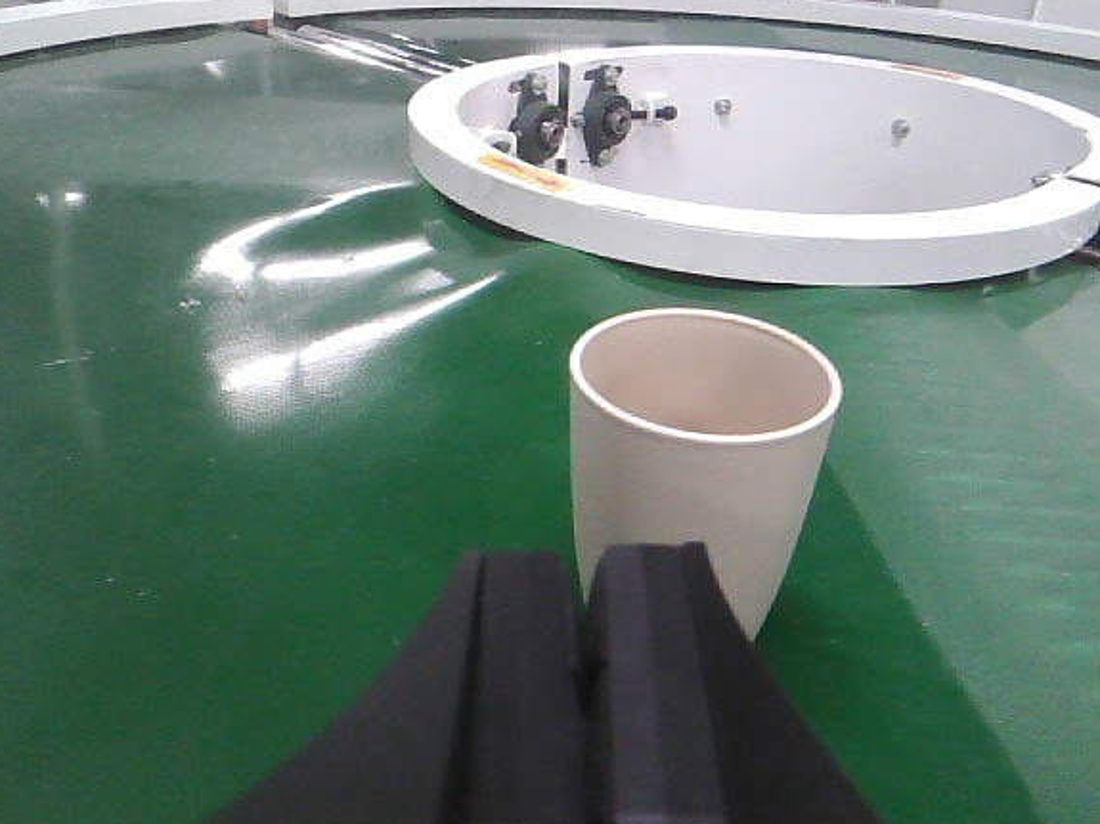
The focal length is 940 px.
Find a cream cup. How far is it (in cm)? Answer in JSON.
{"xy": [701, 455], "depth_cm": 24.5}
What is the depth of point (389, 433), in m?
0.416
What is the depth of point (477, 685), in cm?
9.2
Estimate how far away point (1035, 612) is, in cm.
33.9
